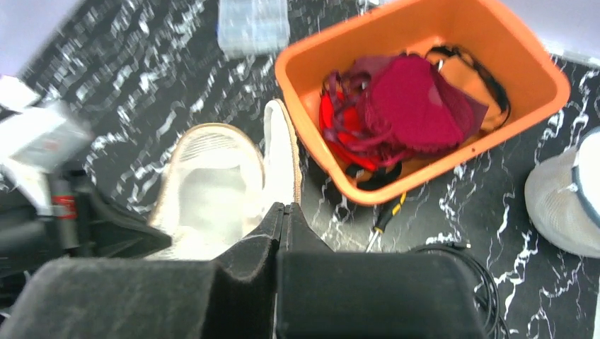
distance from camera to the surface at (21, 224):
222 millimetres
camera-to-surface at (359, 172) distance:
487 millimetres
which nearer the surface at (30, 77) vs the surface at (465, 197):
the surface at (465, 197)
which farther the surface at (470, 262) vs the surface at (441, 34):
the surface at (441, 34)
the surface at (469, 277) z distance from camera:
463 millimetres
